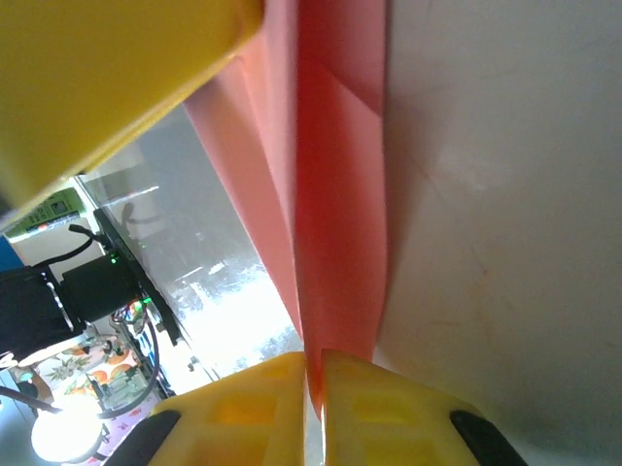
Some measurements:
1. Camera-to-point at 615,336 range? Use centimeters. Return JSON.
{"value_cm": 4.6}
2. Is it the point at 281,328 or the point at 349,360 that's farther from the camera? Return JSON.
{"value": "point at 281,328"}
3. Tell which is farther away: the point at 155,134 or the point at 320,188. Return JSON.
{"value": "point at 155,134"}
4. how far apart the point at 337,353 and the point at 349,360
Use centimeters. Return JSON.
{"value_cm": 0.4}
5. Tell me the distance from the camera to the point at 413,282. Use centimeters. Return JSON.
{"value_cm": 7.1}
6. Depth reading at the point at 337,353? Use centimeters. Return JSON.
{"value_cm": 8.7}
